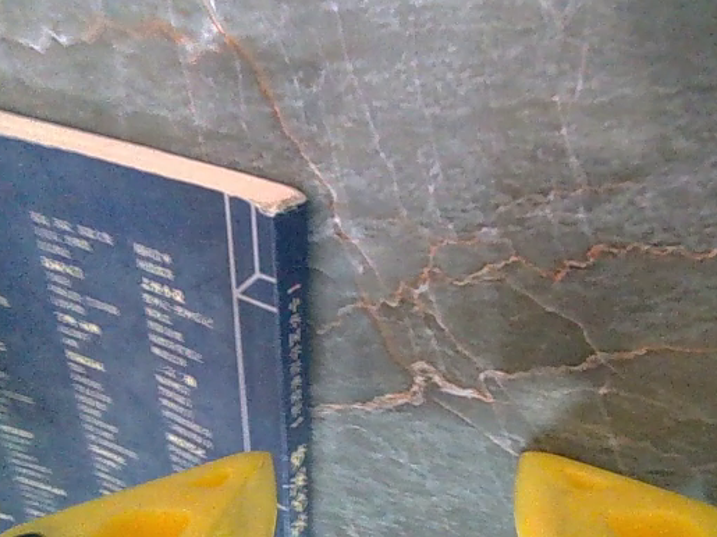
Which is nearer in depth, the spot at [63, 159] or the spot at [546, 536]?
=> the spot at [546, 536]
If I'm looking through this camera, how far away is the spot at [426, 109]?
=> 7.4 cm
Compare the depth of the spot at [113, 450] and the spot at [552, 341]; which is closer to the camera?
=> the spot at [552, 341]
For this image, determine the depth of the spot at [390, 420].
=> 10.1 cm
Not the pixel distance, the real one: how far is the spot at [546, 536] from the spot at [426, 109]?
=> 6.3 cm
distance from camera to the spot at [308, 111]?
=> 8.4 cm
